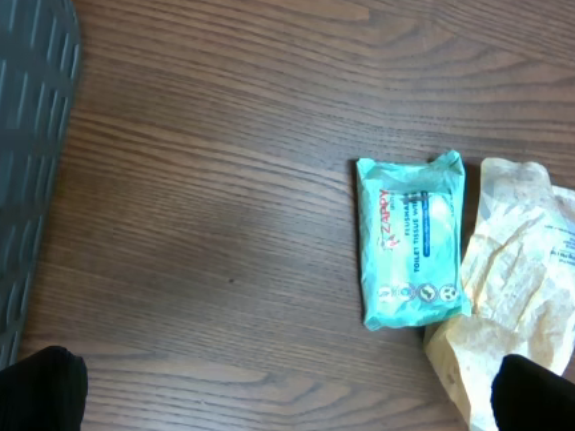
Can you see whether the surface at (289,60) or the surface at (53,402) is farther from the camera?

surface at (289,60)

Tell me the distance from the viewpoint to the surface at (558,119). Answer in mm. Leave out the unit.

343

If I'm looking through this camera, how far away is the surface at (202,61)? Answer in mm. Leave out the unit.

309

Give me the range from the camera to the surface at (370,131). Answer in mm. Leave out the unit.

327

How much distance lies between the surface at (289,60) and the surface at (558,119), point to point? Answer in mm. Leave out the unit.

219

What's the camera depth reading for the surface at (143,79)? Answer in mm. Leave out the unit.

306

